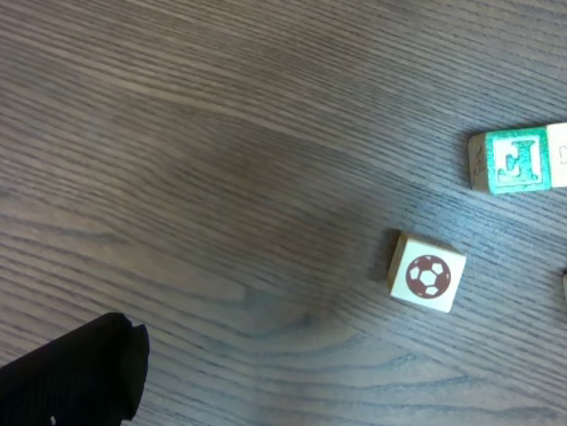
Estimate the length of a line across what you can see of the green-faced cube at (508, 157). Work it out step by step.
Physical size ≈ 2.9 cm
Edge pixels: (506, 131), (511, 191)
Size in the image = √((511 − 506)² + (191 − 131)²) = 60 px
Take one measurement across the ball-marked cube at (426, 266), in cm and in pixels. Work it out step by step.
Physical size ≈ 3.1 cm
Edge pixels: (416, 304), (434, 242)
Size in the image = √((434 − 416)² + (304 − 242)²) = 65 px
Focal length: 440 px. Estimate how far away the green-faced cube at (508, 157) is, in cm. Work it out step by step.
Distance = focal length × physical size / size in the image = 440 × 2.9 / 60 = 21.3 cm
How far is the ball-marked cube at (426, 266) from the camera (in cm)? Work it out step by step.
Distance = focal length × physical size / size in the image = 440 × 3.1 / 65 = 21.0 cm
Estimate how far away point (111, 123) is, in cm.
24.2
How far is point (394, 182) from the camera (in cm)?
24.1
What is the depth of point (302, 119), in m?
0.241
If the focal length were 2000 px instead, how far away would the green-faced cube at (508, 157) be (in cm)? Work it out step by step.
Distance = focal length × physical size / size in the image = 2000 × 2.9 / 60 = 96.7 cm
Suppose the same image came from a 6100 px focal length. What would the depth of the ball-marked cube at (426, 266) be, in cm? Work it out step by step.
Distance = focal length × physical size / size in the image = 6100 × 3.1 / 65 = 290.9 cm
